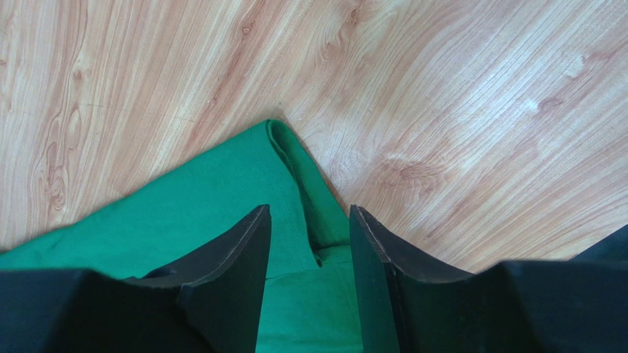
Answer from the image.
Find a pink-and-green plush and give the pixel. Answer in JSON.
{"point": null}

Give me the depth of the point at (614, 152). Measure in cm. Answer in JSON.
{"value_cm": 17.4}

